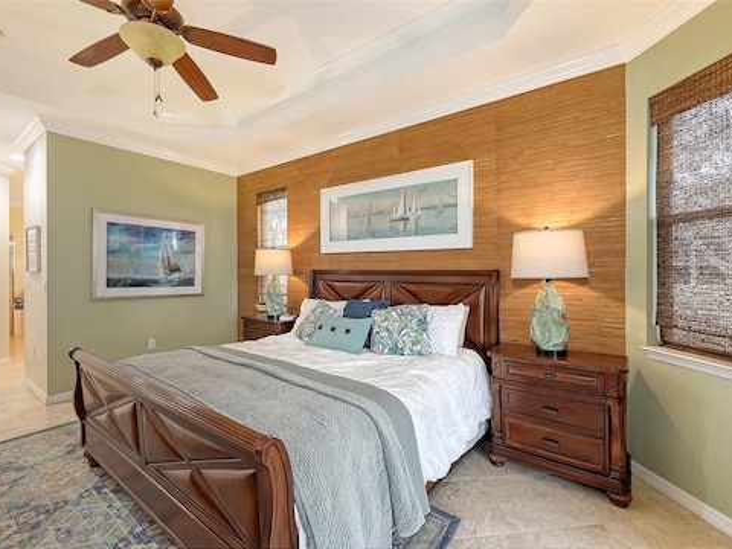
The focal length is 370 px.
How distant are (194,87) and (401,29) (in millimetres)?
1511

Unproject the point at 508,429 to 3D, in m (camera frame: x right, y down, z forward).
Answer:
(0.96, 1.05, 2.56)

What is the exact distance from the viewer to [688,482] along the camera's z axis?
7.22 ft

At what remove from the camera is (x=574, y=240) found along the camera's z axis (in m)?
2.48

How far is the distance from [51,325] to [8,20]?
2626 mm

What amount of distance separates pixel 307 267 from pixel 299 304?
47 centimetres

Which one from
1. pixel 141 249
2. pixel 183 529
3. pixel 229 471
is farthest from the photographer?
pixel 141 249

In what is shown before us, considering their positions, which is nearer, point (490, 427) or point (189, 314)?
point (490, 427)

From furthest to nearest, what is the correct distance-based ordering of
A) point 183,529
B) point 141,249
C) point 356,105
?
point 141,249, point 356,105, point 183,529

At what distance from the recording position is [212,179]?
5.01 metres

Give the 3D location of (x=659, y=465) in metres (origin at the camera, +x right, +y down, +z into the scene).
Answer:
(1.81, 1.18, 2.38)

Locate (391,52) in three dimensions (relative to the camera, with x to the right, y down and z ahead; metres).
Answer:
(0.18, -1.69, 2.85)

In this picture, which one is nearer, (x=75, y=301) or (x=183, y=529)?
(x=183, y=529)

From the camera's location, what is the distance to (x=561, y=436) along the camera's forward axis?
235cm

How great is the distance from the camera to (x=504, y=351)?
2674 mm

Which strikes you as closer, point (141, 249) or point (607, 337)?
point (607, 337)

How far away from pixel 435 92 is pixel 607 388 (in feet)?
8.30

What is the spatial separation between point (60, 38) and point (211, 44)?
5.02 ft

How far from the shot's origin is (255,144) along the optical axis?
14.1 ft

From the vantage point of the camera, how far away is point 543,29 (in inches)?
95.7

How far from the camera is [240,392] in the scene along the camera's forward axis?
1853mm

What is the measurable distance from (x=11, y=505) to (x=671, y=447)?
153 inches

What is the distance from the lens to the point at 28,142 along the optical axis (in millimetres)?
3944
